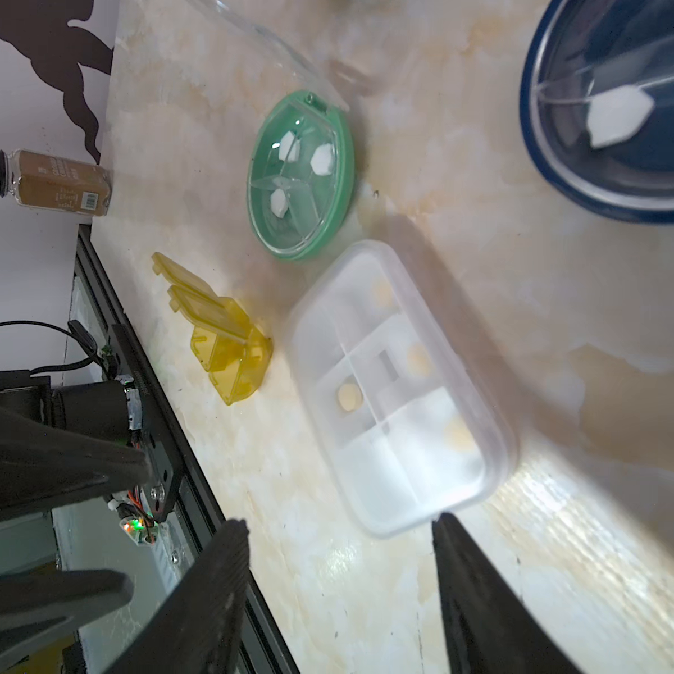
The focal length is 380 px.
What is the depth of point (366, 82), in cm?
17.1
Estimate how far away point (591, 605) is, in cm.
11.4
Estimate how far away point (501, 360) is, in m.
0.132
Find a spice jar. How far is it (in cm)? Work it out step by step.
Pixel: (53, 185)
Opposite edges: (41, 207), (51, 156)
Size in the image = sqrt((51 - 41)**2 + (207 - 156)**2) = 52 px
True size ~ 5.2 cm
Distance = focal length * true size / size in the image = 380 * 5.2 / 52 = 38.0 cm
